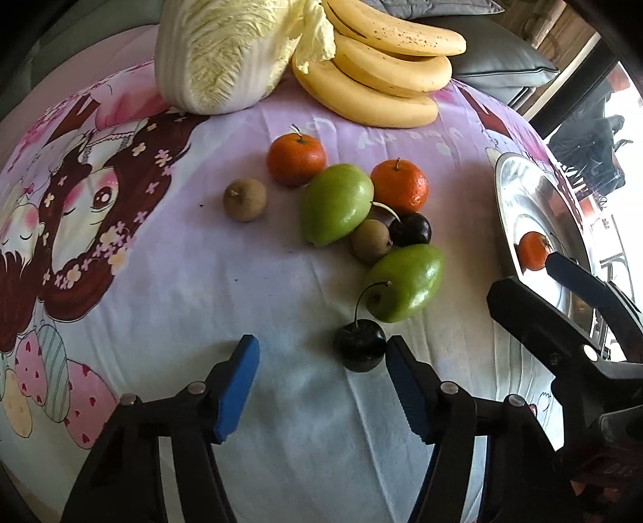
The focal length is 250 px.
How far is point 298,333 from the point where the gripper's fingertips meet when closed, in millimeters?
12

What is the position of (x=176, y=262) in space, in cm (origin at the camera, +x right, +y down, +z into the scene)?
(-8.5, -0.8, 12.8)

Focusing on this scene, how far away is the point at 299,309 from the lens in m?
0.13

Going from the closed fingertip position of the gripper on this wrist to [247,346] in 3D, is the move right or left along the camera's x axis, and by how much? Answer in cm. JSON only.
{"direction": "left", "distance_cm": 3.3}

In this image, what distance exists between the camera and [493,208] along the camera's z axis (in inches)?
7.42

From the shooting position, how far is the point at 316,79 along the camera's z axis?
0.494 ft

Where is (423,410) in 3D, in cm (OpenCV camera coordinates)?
(3.4, 4.4, 6.8)

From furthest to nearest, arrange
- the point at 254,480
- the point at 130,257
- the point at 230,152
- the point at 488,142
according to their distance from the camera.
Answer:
the point at 488,142 → the point at 230,152 → the point at 130,257 → the point at 254,480

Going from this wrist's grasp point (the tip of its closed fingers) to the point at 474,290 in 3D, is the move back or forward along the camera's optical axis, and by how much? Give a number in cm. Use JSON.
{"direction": "forward", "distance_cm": 2.8}

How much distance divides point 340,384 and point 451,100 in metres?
0.37

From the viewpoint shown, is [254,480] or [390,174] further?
[390,174]

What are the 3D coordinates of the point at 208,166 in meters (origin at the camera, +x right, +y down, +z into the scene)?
(-0.079, -0.078, 0.148)

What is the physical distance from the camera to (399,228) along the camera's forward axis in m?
0.14

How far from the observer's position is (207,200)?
0.466 feet

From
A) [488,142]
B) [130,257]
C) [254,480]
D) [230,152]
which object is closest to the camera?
[254,480]

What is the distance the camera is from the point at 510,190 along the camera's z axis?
203 millimetres

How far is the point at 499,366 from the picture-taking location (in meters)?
0.14

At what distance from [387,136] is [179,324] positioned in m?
0.22

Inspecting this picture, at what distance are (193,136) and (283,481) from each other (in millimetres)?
247

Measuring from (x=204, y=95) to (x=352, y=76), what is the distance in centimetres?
11.9

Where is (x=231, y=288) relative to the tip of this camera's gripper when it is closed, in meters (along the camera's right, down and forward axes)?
(-0.049, -0.028, 0.000)

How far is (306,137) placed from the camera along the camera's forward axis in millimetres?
140

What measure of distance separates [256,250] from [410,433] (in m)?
0.14

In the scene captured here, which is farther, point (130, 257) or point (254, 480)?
point (130, 257)

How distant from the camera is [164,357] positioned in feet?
0.37

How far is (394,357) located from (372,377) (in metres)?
0.03

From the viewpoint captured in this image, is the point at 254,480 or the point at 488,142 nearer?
the point at 254,480
